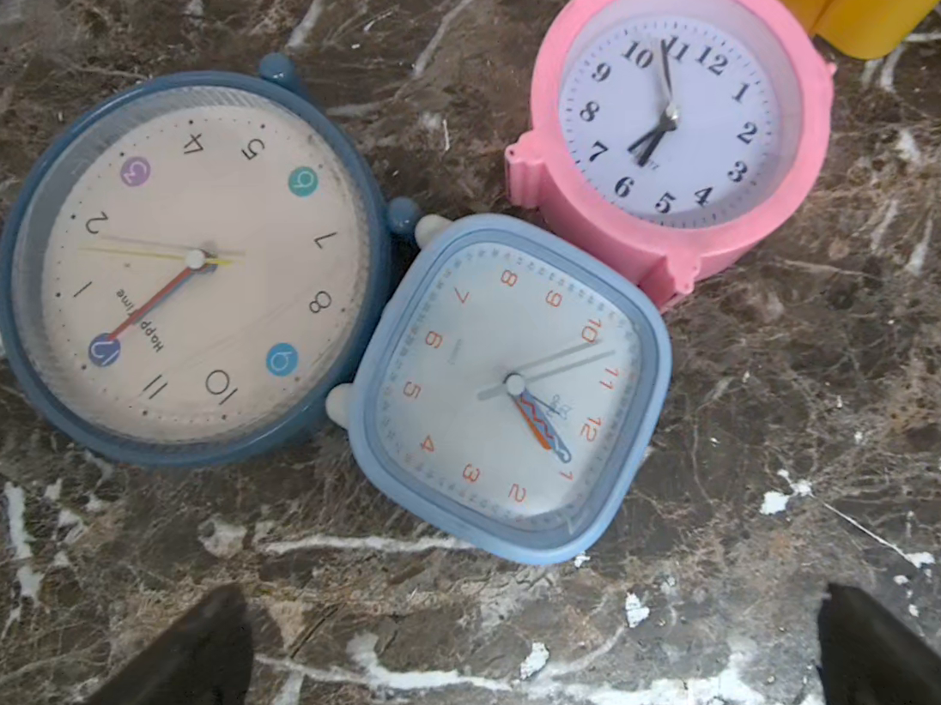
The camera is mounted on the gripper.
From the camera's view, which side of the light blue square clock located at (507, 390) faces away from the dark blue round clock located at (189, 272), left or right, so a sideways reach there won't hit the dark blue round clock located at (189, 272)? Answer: right
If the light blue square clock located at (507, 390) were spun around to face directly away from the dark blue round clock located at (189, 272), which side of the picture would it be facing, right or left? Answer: right
